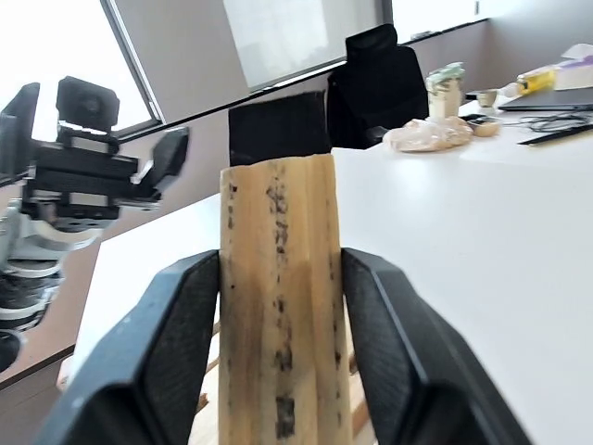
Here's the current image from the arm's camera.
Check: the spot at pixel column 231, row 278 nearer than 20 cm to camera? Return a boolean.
true

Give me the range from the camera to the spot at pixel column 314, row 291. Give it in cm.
Maybe 8.7 cm.

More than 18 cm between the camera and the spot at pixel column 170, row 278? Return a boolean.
false

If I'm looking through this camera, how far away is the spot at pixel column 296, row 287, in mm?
87 mm from the camera.

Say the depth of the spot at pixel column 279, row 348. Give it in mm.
Looks like 85 mm.

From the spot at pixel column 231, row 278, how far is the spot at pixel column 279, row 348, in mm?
Roughly 26 mm in a straight line.

